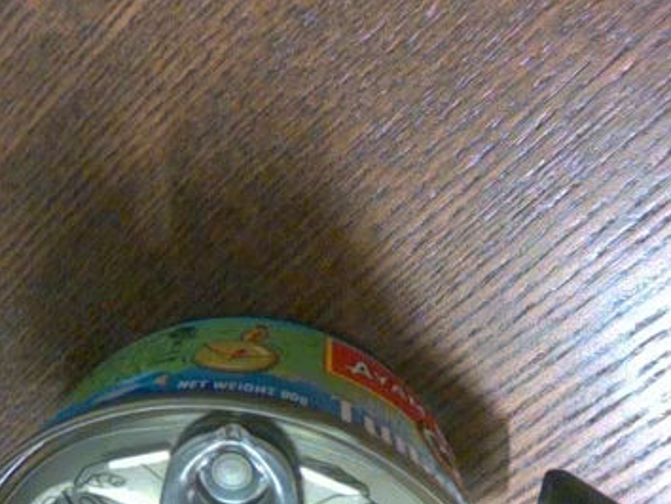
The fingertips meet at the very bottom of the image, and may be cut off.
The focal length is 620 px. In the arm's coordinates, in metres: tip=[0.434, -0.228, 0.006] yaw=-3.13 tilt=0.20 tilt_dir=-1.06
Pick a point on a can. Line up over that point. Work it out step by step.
Can: at (235, 487)
Where the gripper would land: (264, 502)
Offset right in the picture: about -0.002 m
Offset up in the picture: about 0.016 m
Picture right, in the arm's axes = (cos(yaw), sin(yaw)) = (cos(-3.13), sin(-3.13)) = (-1.000, -0.012)
Picture up, in the arm's axes = (-sin(yaw), cos(yaw)) = (0.012, -1.000)
Move = offset right * picture right + offset up * picture up = -0.002 * (-1.000, -0.012) + 0.016 * (0.012, -1.000) = (0.002, -0.016) m
Goal = tip + move = (0.434, -0.228) + (0.002, -0.016) = (0.436, -0.244) m
Length of the move = sqrt(0.002^2 + (-0.016)^2) = 0.016 m
Lined up before moving (within 0.02 m)? 0.016 < 0.02, so yes
